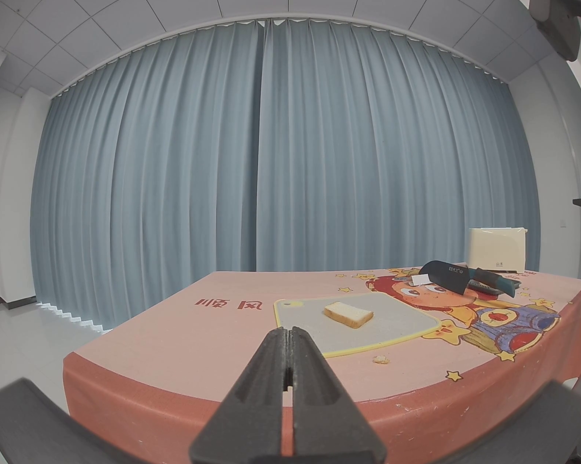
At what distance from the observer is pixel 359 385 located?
14.9cm

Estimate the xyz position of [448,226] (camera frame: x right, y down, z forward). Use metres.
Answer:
(1.200, -0.048, 1.214)

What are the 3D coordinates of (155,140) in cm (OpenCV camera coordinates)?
(-101.3, -69.9, 116.5)

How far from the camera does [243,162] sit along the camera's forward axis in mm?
1142

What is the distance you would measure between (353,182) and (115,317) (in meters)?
2.13

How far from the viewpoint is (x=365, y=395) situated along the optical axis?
0.14 m

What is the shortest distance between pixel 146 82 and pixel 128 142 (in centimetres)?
59.2

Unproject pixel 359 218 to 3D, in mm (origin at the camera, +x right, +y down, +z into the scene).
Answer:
(442, -90, 1195)

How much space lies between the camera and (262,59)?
3.840ft

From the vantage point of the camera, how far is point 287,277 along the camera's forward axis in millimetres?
599

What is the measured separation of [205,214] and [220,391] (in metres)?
1.19

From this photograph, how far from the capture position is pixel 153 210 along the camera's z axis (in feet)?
3.87

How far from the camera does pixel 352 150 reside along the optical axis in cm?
118.2

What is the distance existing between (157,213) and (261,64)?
1376mm

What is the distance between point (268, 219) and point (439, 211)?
124.6cm

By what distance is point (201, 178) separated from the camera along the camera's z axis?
117.2 cm

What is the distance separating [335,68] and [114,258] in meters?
2.30

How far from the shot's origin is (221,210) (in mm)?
1166
